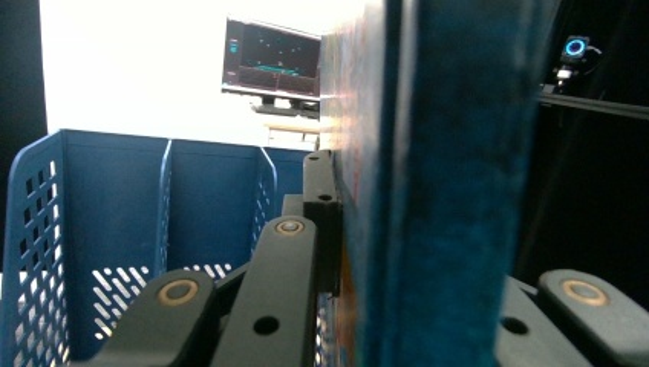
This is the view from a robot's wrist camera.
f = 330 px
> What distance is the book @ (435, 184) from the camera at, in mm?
46
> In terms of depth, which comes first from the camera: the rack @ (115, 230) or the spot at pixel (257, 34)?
rack @ (115, 230)
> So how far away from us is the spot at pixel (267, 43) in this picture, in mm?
1682
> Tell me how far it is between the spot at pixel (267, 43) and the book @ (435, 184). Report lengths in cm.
181.1
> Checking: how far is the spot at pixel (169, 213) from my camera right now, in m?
0.320
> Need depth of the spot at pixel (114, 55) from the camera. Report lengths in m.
1.339
